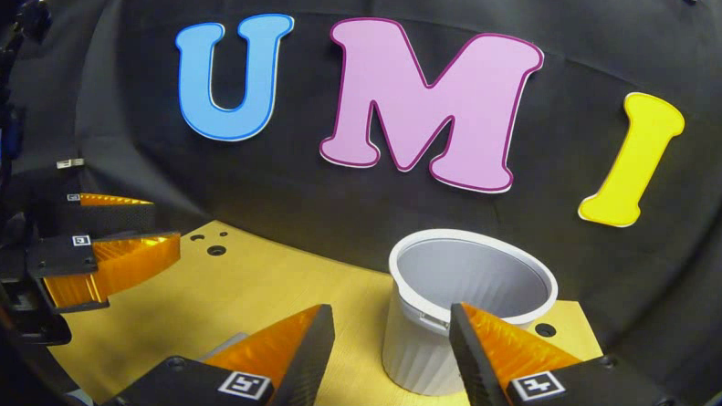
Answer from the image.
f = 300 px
Q: The table at (262, 286) is how far from the camera?
A: 62.0 centimeters
Q: The white ribbed garbage bin at (422, 348) is how far from the camera?
A: 29.9 centimeters
Q: Pixel (152, 103) is how far from the camera?
A: 60.0 centimeters
